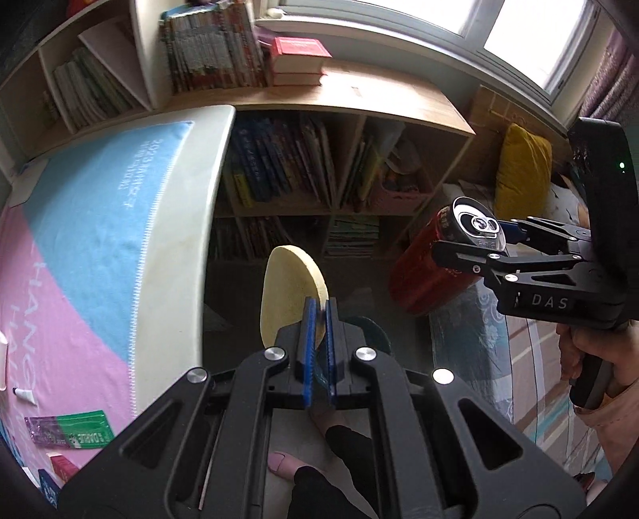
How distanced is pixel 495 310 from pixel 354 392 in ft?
2.41

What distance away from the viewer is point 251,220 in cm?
78.7

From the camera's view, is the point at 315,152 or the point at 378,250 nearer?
the point at 315,152

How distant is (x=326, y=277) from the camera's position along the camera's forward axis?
41.65 inches

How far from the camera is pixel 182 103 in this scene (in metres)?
0.36

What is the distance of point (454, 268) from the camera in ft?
0.46

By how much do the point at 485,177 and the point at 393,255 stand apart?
56.6cm

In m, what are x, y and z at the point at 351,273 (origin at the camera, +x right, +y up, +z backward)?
(0.135, -0.106, -1.079)

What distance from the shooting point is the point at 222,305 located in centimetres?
92.8

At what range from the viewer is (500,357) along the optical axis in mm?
522

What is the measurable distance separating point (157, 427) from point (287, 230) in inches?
37.63

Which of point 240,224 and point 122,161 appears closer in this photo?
point 122,161

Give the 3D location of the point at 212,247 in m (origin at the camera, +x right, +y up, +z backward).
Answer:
(-0.420, 0.007, -0.892)

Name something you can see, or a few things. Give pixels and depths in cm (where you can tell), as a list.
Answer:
- table (179, 248): 22.9 cm
- yellow pillow (521, 171): 59.8 cm
- pale yellow round disc (289, 286): 14.1 cm
- small tube (24, 395)
- can (433, 263)

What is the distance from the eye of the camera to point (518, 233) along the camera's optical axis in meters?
0.16

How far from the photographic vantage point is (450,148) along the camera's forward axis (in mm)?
565

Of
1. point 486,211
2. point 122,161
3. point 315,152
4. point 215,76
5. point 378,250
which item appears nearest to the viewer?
point 486,211

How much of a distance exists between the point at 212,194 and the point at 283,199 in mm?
475
